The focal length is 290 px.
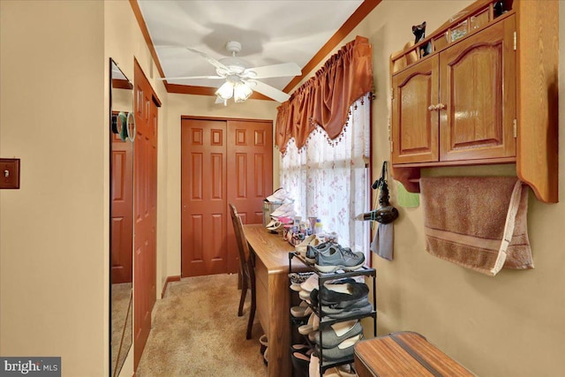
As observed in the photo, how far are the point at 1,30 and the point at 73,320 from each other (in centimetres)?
133

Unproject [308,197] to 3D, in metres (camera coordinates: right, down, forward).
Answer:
(0.27, 0.09, 2.95)

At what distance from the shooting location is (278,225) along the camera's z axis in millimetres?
3119

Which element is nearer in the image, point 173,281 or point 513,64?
point 513,64

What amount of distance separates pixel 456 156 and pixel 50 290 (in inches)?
71.1

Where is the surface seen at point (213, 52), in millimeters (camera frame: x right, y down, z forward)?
(-662, -1298, 2729)

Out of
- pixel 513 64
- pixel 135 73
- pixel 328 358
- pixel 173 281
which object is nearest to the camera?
pixel 513 64

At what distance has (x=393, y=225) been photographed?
1659 mm

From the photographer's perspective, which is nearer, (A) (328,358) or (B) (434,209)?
(B) (434,209)

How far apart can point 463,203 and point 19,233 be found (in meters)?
1.89

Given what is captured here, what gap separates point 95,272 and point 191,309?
187 centimetres

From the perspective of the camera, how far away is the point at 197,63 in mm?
2949

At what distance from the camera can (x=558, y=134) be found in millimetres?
898

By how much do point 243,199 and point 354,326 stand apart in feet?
9.06

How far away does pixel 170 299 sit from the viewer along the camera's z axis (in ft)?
10.6

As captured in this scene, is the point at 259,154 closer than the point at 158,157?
No

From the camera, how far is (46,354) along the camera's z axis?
131cm

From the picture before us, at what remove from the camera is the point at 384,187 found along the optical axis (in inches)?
66.0

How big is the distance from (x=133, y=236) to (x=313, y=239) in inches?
47.0

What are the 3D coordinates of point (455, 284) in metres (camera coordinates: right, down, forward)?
(0.77, 0.43, 1.26)

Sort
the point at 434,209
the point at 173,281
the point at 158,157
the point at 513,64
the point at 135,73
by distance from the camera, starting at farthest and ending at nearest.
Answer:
the point at 173,281 > the point at 158,157 > the point at 135,73 > the point at 434,209 > the point at 513,64

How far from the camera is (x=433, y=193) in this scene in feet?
4.08

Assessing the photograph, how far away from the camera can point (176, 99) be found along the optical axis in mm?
3779
